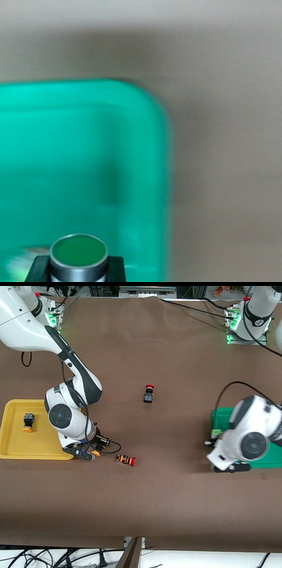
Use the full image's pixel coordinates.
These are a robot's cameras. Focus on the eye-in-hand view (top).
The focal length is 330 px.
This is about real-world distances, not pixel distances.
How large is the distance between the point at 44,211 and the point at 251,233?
174mm

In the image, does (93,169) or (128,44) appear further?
(93,169)

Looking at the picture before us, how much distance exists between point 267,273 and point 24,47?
0.912 feet

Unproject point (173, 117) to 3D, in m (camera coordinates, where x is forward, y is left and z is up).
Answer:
(0.243, -0.022, 0.016)

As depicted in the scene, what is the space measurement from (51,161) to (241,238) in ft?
0.57

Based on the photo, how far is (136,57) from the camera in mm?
224

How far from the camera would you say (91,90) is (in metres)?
0.21

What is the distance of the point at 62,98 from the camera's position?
0.21 metres

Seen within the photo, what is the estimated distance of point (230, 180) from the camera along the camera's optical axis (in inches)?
10.45

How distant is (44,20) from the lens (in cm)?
21.0

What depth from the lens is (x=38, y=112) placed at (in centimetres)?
23.0

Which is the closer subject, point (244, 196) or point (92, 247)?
point (92, 247)

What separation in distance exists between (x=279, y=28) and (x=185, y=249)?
0.605 ft

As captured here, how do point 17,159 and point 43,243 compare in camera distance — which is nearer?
point 17,159

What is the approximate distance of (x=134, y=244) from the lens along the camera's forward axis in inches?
10.46

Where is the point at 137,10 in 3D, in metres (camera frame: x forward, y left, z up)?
(0.213, 0.003, 0.083)

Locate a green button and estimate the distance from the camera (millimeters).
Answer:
(78, 271), 127 millimeters

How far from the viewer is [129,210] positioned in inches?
10.18
